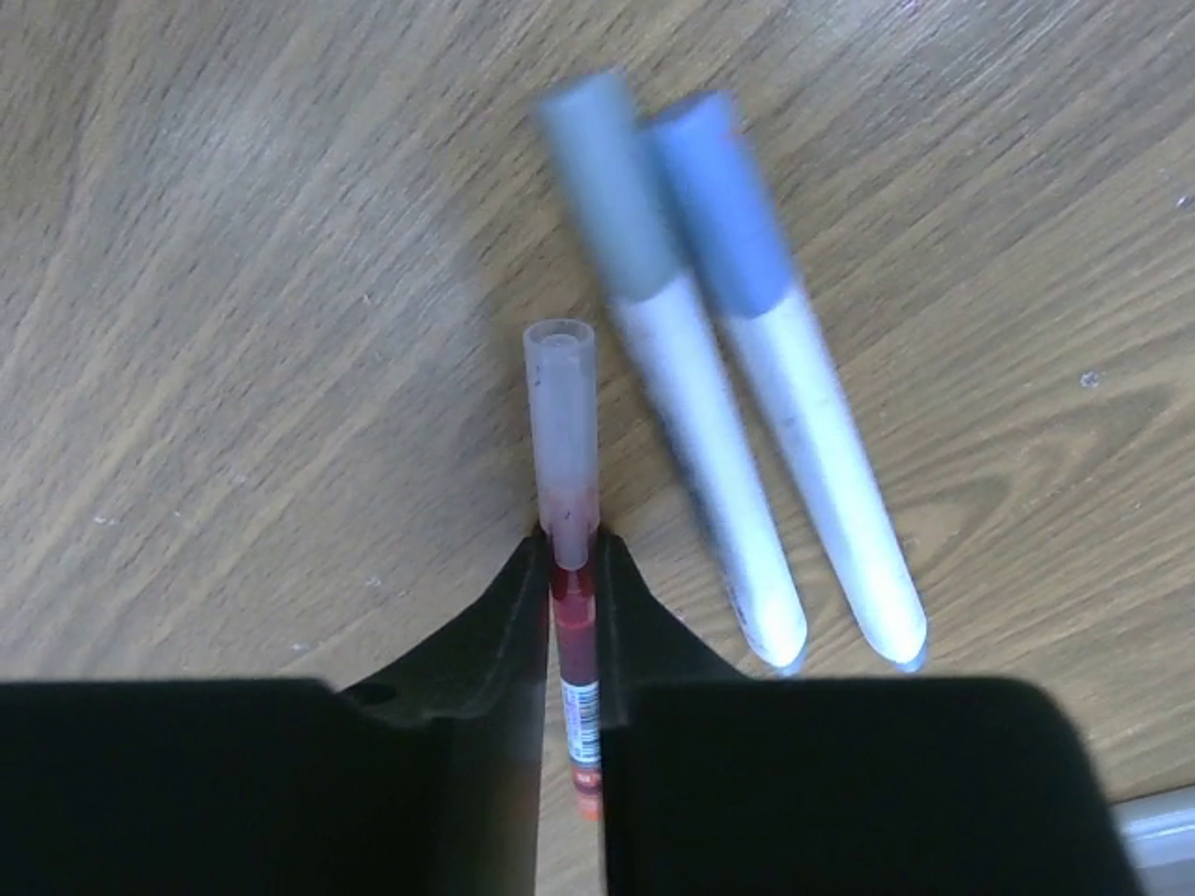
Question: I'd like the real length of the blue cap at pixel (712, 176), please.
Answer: Estimated 33 mm.

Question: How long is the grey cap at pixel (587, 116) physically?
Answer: My estimate is 32 mm.

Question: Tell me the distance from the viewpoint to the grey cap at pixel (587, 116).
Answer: Maybe 102 mm.

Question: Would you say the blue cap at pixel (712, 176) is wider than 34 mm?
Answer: no

